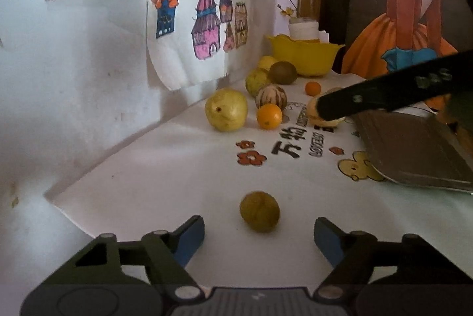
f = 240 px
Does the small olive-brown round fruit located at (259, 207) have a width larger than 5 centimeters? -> No.
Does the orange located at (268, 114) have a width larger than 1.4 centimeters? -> Yes.
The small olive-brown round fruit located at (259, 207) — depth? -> 15.9 centimeters.
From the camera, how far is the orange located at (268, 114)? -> 30.6 centimeters.
